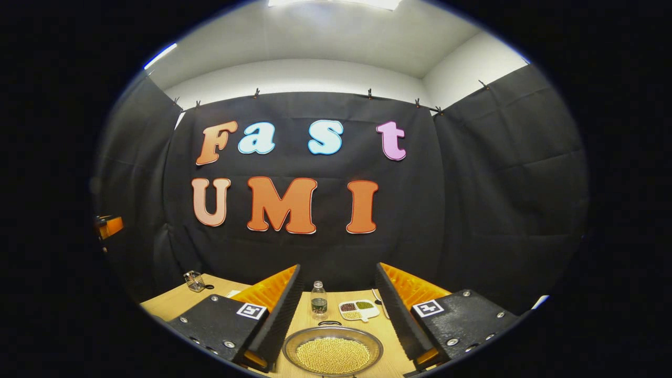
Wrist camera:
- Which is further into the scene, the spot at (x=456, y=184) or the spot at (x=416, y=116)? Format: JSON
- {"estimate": "spot at (x=416, y=116)"}
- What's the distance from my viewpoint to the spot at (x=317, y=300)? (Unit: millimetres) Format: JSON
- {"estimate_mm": 454}
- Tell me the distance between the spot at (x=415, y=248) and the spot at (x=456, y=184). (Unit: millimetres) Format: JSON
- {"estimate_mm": 507}
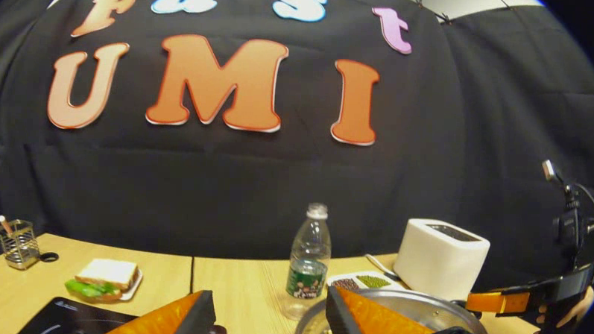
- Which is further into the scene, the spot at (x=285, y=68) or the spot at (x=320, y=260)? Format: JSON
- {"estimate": "spot at (x=285, y=68)"}
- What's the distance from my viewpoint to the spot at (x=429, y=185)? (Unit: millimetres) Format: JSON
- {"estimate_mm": 753}
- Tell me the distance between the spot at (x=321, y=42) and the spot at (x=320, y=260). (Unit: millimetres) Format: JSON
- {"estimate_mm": 700}
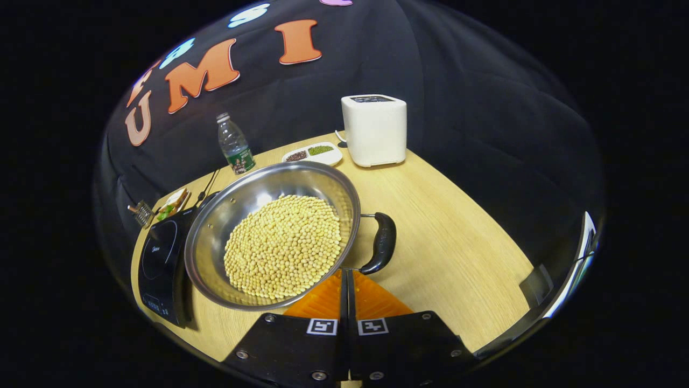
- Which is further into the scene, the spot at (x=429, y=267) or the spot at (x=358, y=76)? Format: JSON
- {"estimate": "spot at (x=358, y=76)"}
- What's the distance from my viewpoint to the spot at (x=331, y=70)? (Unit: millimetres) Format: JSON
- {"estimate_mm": 487}
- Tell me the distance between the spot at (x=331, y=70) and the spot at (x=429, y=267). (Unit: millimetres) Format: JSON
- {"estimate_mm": 737}
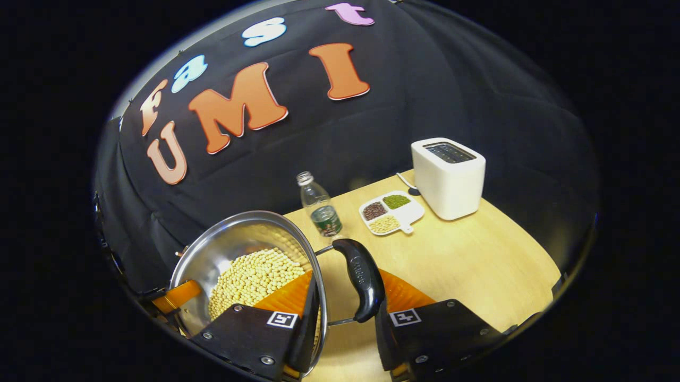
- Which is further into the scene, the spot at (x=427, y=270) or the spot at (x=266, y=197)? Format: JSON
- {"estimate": "spot at (x=266, y=197)"}
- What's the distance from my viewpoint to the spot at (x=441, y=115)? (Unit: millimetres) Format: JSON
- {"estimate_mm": 582}
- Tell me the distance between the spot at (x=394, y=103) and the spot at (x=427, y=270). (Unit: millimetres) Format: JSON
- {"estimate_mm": 643}
